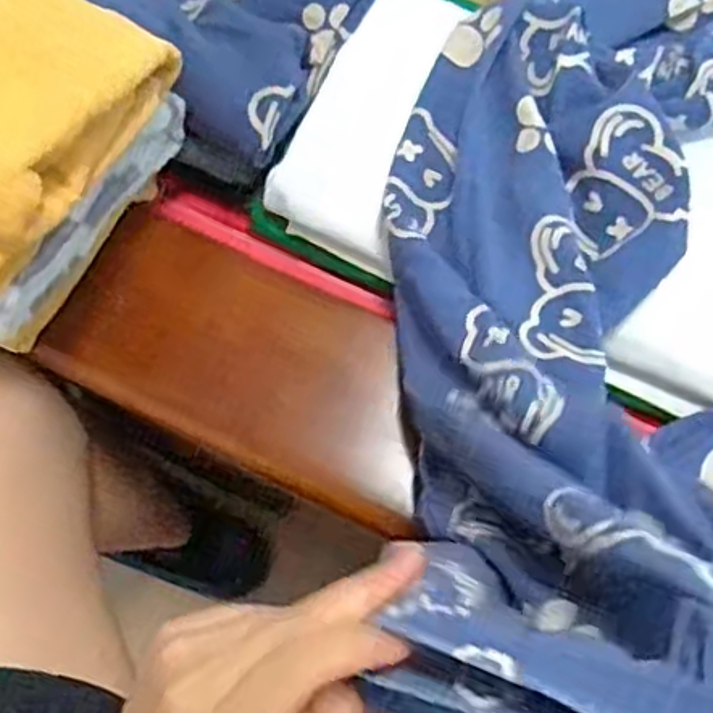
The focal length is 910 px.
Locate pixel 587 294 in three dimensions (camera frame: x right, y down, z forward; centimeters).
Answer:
(12.9, -3.4, 51.1)

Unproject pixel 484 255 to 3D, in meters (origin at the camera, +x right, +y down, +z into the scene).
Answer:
(0.073, -0.057, 0.521)

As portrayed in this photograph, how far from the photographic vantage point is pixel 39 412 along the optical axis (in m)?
0.530

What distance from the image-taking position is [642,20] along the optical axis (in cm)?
59.9

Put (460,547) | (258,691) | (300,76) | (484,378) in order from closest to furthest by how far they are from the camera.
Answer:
(258,691), (460,547), (484,378), (300,76)

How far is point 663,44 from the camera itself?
0.586 m

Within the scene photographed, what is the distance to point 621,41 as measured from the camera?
23.21 inches

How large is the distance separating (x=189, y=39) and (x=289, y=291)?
6.69 inches

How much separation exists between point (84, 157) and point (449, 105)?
245 mm

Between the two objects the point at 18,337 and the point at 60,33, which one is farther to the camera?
the point at 18,337

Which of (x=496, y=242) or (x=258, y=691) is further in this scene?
(x=496, y=242)

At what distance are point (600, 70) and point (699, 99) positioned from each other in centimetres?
6.1

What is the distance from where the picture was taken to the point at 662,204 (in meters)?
0.529

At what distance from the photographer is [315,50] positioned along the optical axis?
0.578 m

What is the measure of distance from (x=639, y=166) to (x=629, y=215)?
2.8 cm

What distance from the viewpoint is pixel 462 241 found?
0.527 meters

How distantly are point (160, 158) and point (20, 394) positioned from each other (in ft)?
0.542

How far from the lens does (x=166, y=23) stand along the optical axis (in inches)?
22.00

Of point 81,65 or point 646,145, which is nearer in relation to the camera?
point 81,65

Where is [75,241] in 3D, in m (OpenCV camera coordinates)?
(-0.157, -0.064, 0.506)

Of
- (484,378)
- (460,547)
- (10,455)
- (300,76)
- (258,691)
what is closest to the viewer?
(258,691)

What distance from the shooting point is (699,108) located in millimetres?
550

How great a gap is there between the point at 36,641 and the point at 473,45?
44.7 cm
